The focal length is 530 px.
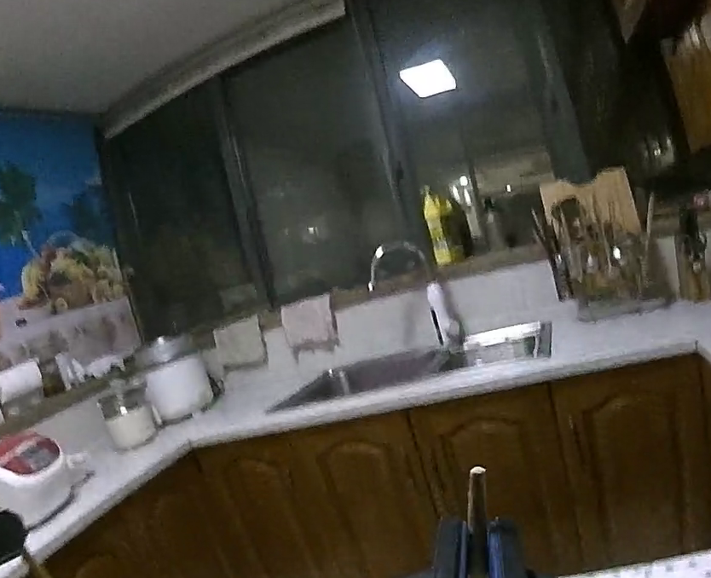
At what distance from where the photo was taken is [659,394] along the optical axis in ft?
3.355

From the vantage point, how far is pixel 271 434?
139.0 centimetres

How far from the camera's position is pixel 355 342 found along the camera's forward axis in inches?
73.38

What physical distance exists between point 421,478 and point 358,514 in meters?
0.225

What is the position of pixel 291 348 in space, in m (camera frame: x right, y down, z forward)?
(-0.239, 0.214, 1.954)

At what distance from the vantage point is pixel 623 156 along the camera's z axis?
161.3cm

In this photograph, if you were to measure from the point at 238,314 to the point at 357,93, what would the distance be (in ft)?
3.365

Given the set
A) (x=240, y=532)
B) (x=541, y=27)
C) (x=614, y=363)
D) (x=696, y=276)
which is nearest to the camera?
(x=614, y=363)

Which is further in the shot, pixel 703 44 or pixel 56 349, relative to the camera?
pixel 56 349

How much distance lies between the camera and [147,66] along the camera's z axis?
6.850 feet

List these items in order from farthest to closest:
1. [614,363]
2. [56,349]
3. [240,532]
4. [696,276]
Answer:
[56,349] > [240,532] > [696,276] > [614,363]

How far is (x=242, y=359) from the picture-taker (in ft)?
6.677

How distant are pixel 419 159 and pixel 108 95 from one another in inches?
60.48

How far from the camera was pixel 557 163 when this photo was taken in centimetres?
170.4

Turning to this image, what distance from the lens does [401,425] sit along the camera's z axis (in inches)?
49.39

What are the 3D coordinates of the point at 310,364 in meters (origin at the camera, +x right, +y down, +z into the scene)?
(-0.167, 0.273, 1.930)

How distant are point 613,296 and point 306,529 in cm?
111.7

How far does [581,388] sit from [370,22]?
63.62 inches

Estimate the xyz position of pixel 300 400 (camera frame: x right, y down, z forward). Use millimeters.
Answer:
(-169, 327, 1556)

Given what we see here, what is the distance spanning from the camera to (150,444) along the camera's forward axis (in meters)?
1.577

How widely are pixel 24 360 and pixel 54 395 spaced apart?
0.212 meters

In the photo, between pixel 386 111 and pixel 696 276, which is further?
pixel 386 111

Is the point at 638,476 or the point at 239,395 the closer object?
the point at 638,476
